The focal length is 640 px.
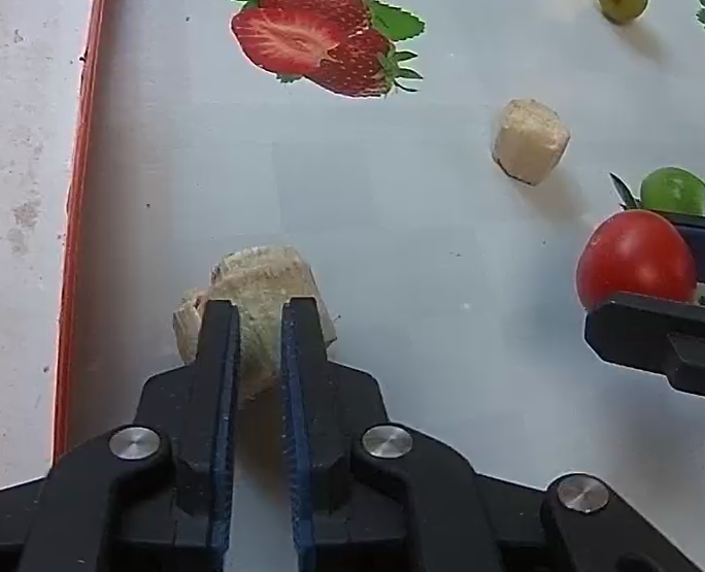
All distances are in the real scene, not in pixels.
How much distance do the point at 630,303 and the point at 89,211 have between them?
14.1cm

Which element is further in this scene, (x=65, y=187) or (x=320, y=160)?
(x=320, y=160)

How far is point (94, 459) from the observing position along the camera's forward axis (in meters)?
0.080

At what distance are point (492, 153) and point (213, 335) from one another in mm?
137

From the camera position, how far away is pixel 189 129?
18.4cm

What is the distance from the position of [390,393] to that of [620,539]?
10.1 cm

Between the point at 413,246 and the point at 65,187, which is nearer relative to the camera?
the point at 65,187

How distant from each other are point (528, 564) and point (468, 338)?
0.107 metres

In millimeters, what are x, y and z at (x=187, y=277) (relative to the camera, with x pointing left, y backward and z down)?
(44, -166, -2)

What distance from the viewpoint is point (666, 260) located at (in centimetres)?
14.2

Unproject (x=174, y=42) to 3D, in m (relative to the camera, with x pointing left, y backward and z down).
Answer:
(0.059, -0.195, -0.081)

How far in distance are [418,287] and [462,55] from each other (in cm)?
10.1

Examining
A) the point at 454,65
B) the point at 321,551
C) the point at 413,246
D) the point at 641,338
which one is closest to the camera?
the point at 321,551

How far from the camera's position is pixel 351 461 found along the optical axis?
0.282 feet

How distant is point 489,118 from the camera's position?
0.723ft

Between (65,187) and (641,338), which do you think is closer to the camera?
(641,338)

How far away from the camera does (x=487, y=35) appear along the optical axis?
0.239 metres

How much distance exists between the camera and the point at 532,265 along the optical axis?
19.9cm

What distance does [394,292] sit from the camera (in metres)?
0.182

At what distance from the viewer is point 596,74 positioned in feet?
0.821

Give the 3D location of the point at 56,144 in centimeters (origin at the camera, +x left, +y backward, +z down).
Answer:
(8.6, -16.7, -3.9)

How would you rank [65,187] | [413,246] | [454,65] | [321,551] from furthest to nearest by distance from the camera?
[454,65] > [413,246] > [65,187] > [321,551]

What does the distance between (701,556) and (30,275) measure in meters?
0.221
